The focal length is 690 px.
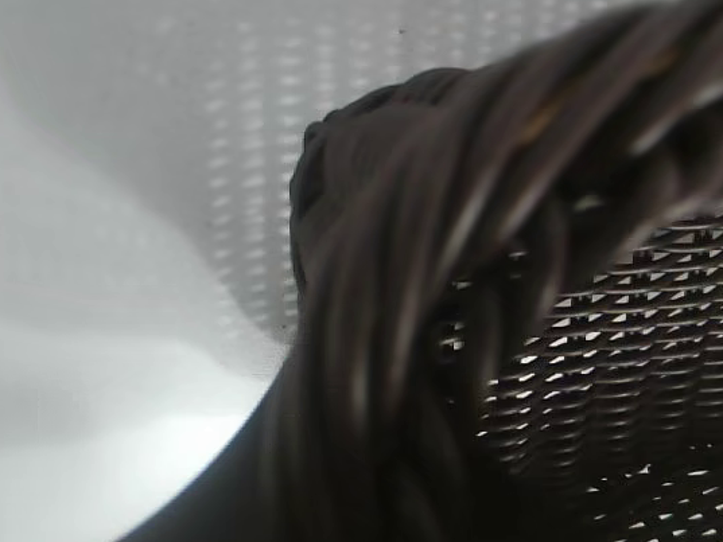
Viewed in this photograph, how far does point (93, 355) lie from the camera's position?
197mm

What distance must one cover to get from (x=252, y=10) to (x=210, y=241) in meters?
0.063

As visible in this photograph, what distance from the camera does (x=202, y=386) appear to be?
21.6cm

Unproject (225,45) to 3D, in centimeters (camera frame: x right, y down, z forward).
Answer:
(-3.4, -5.6, 17.0)

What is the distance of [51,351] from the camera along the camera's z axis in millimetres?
192

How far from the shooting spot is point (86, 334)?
7.62 inches

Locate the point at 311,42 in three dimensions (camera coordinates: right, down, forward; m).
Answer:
(-0.013, -0.059, 0.178)

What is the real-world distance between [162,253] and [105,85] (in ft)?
0.157

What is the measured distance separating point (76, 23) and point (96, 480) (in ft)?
0.448

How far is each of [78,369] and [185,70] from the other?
90mm

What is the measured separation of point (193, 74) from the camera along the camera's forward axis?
6.71 inches

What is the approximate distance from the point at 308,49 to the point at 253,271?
2.57 inches

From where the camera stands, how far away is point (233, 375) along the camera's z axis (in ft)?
0.715

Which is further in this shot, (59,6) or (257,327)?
(257,327)

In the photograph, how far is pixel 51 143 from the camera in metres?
0.166

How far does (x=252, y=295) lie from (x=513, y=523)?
5.61 inches

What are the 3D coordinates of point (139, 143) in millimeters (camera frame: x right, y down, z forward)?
(-56, -32, 174)

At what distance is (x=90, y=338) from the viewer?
0.638 ft

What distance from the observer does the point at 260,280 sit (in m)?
0.205

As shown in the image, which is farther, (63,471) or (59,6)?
(63,471)
